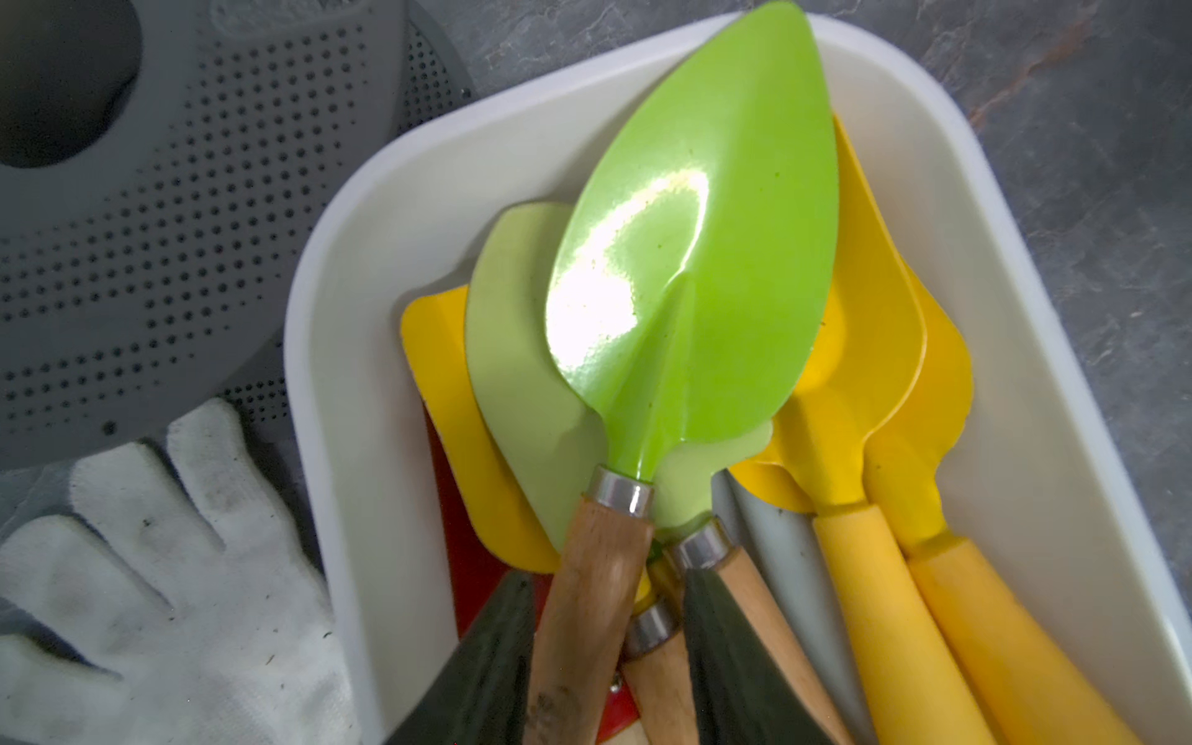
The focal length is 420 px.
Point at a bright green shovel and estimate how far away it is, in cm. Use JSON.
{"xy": [693, 265], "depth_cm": 10.9}
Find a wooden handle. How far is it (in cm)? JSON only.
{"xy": [1045, 704], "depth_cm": 9.1}
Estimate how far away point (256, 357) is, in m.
0.099
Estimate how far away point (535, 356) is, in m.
0.118
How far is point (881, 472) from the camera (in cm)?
11.3
